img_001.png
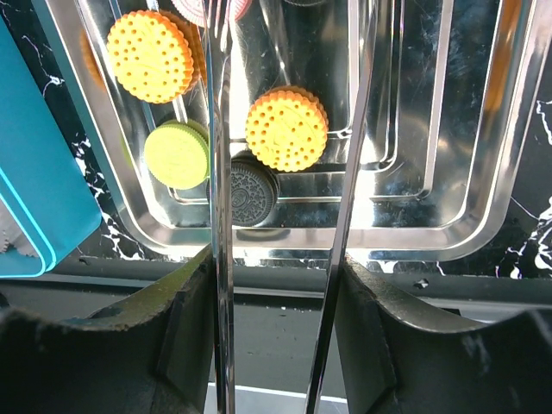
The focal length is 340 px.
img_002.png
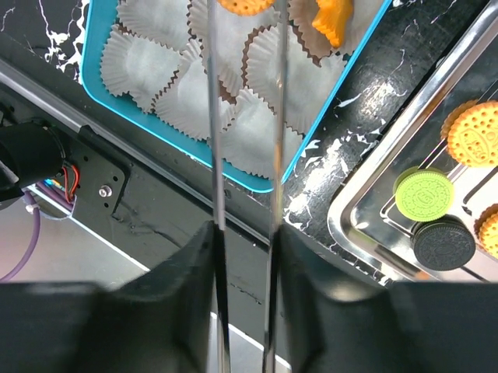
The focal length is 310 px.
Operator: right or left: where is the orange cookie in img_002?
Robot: Right
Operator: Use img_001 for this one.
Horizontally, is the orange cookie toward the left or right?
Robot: Left
